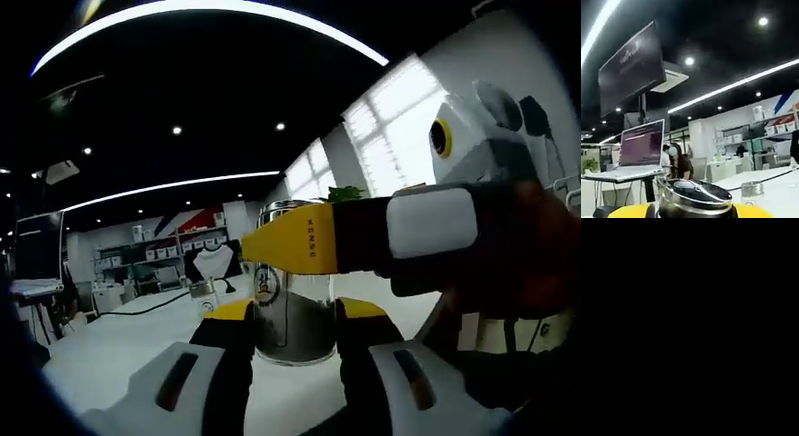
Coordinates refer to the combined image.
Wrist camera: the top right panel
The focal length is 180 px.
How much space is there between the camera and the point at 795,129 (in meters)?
4.34

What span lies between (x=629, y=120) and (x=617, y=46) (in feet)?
5.04

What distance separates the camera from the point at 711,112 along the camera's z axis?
6172 millimetres

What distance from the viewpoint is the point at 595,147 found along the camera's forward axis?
5453 mm

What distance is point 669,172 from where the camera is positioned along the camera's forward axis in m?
2.52

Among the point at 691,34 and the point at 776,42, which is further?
the point at 776,42

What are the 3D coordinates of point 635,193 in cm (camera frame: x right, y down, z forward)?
(-67.1, 100.5, 189.1)

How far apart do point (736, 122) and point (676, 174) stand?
12.577ft

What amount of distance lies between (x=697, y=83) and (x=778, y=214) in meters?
4.44

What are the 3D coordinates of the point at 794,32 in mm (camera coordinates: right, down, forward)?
(2057, -1587, 2856)

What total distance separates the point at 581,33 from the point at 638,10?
1011 mm

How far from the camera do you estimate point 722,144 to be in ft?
18.89

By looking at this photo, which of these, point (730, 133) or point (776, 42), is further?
point (730, 133)

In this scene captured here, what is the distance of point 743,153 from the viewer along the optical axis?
5330 mm

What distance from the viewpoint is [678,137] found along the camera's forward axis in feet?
20.30

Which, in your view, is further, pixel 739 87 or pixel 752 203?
pixel 739 87

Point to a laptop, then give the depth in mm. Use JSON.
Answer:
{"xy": [639, 149], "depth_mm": 866}

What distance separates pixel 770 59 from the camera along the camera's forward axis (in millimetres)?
3842
